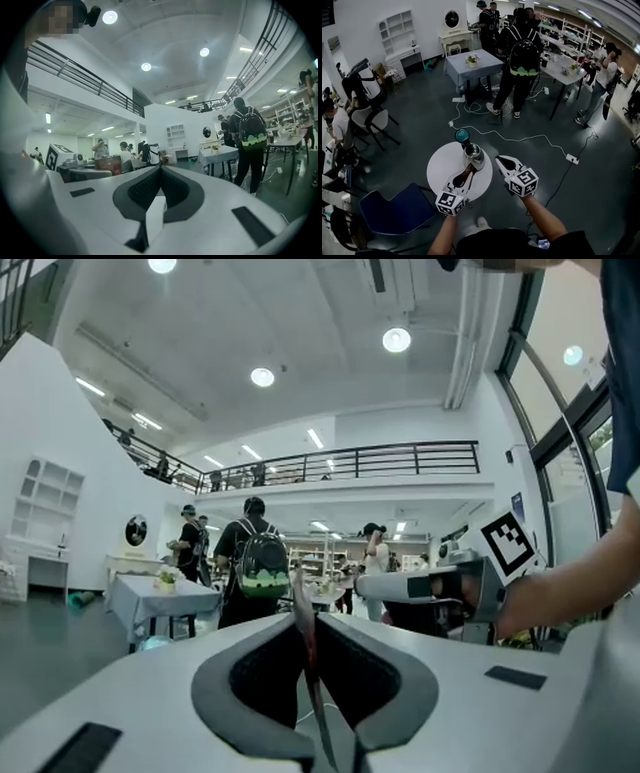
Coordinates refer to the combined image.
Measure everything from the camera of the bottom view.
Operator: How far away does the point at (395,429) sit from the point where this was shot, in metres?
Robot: 4.905 metres
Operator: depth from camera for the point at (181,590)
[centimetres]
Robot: 135.2 centimetres
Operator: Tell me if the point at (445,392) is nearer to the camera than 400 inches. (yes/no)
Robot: yes
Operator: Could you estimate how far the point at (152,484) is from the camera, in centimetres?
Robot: 346.5 centimetres
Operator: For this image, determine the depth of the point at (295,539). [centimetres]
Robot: 734.4 centimetres
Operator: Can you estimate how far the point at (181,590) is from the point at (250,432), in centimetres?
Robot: 623.4 centimetres
